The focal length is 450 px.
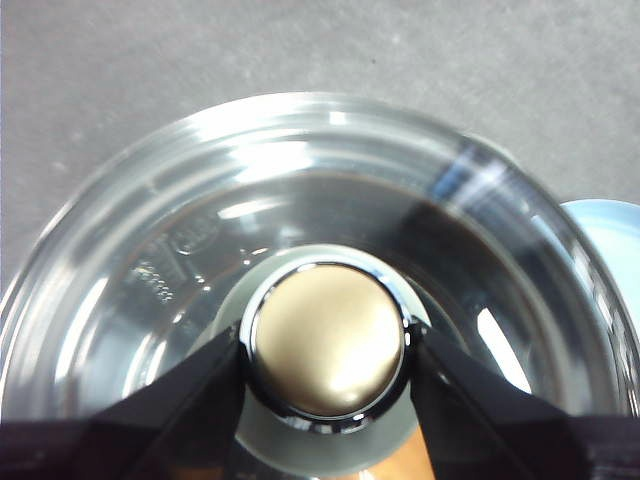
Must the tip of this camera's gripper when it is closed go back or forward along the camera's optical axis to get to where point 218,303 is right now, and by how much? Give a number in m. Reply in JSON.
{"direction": "forward", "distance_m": 0.062}

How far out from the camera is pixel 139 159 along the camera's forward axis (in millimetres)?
180

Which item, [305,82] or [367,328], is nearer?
[367,328]

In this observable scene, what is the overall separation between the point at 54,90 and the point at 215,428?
1.390ft

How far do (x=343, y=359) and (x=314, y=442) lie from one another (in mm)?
27

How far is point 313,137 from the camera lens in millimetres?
191

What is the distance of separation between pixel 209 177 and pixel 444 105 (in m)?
0.304

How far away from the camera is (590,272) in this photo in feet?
0.560

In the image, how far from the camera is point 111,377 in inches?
6.88

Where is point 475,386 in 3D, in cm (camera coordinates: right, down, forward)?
(2.9, 2.9, 8.9)

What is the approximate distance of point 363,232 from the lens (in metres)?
0.199

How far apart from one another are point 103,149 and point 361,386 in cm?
36.0

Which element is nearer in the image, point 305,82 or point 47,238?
point 47,238

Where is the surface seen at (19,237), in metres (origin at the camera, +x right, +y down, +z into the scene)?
(-0.238, -0.002, 0.352)

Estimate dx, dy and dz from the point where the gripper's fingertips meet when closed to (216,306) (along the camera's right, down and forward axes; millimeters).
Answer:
(-47, 1, 62)

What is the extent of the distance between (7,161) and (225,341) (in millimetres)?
376

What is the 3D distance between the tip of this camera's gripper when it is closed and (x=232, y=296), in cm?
3.0

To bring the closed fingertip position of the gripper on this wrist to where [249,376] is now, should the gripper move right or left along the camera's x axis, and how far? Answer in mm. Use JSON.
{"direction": "left", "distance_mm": 19}

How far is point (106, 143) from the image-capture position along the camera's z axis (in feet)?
1.270

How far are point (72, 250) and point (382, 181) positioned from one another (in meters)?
0.123

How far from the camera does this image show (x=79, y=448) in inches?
2.12

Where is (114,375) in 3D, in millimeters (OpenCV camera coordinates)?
(-82, 52, 176)

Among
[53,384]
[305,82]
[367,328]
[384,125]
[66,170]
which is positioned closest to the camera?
[367,328]

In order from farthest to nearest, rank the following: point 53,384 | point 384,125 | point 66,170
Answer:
point 66,170 > point 384,125 > point 53,384

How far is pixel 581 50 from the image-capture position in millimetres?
467

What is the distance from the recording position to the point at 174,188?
181 mm

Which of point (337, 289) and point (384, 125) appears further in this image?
point (384, 125)
